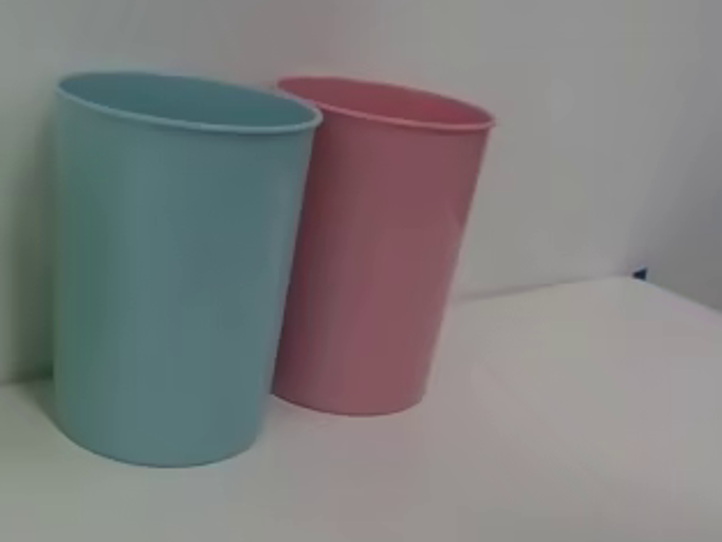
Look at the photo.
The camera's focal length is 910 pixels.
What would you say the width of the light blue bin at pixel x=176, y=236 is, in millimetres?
approximately 145 mm
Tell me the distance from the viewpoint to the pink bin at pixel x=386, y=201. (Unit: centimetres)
approximately 61.7 cm
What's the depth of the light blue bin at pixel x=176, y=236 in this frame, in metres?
approximately 0.523 m
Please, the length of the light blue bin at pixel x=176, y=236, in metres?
approximately 0.266 m
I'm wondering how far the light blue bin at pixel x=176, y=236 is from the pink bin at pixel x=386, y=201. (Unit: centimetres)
approximately 16.5 cm
